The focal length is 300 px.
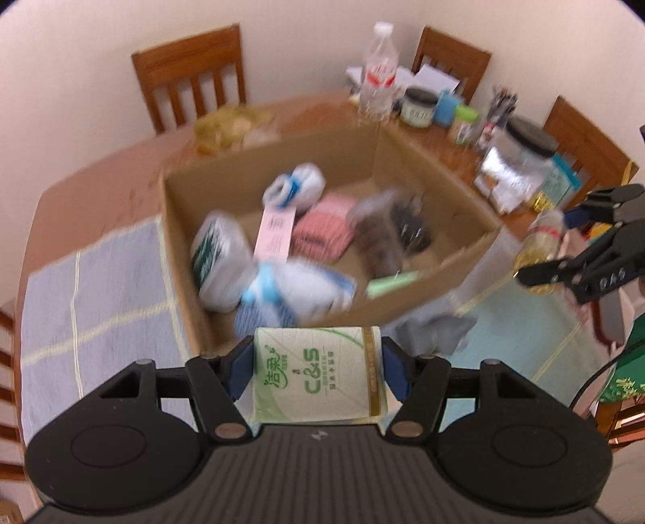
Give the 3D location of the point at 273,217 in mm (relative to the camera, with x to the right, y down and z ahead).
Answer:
(-53, -62, 340)

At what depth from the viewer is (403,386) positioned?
0.106 meters

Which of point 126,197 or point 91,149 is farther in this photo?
point 91,149

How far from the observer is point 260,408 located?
0.121m

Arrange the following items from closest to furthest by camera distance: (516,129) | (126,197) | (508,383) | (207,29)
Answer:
(508,383), (516,129), (126,197), (207,29)

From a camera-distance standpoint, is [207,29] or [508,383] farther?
[207,29]

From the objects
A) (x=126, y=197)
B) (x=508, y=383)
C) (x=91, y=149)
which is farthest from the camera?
(x=91, y=149)

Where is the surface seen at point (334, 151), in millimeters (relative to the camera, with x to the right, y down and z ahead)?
(19, -150, 355)

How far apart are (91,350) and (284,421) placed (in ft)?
0.923

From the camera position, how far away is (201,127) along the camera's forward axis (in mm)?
435

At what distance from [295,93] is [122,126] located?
695mm

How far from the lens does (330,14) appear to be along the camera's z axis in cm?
84.6

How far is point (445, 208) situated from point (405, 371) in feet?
0.850

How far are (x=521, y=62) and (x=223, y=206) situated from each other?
1163mm

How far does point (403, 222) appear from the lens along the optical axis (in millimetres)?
330

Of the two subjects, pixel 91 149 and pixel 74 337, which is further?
pixel 91 149

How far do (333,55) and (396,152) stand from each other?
991 millimetres

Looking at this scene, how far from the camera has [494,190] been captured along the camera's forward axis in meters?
0.413

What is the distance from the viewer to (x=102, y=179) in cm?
43.4

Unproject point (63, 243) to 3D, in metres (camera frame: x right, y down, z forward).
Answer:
(-0.403, -0.044, 0.346)

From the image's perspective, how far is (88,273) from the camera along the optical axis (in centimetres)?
31.6

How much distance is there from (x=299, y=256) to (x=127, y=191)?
32.3 cm

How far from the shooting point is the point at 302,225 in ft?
1.087
